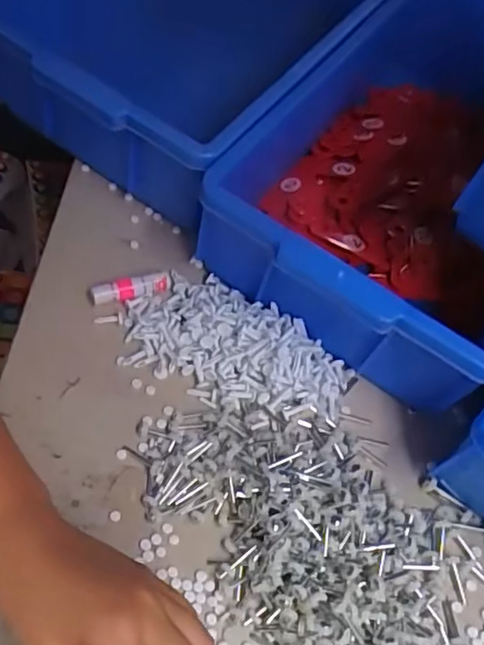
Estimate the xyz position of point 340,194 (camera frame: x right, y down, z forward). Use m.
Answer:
(0.082, -0.106, 0.550)

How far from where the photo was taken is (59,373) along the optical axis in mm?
426

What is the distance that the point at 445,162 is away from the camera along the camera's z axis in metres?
0.602

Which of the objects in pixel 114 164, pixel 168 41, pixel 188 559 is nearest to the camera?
pixel 188 559

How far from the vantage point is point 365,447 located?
44.4 cm

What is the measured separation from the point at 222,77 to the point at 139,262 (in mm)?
655

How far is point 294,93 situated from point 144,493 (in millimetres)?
332

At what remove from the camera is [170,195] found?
506 mm

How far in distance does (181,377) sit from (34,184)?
26.59 inches

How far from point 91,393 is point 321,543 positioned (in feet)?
0.656

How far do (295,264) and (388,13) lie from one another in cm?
30.1

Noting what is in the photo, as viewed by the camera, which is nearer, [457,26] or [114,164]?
[114,164]

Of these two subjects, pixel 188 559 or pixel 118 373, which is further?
pixel 118 373

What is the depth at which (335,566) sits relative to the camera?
0.382 metres

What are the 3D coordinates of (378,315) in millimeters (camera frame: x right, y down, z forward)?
(86, 0, 398)

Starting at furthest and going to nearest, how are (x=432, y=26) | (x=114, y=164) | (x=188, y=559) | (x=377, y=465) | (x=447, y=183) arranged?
1. (x=432, y=26)
2. (x=447, y=183)
3. (x=114, y=164)
4. (x=377, y=465)
5. (x=188, y=559)

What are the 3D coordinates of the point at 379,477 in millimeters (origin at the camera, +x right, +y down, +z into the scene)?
(101, 119, 435)

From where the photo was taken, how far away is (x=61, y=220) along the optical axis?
1.692ft

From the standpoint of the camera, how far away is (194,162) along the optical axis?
17.57 inches

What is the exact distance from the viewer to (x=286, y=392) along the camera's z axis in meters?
0.446

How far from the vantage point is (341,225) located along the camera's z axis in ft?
1.788

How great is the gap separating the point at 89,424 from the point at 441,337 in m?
0.248

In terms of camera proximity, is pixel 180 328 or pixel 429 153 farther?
pixel 429 153
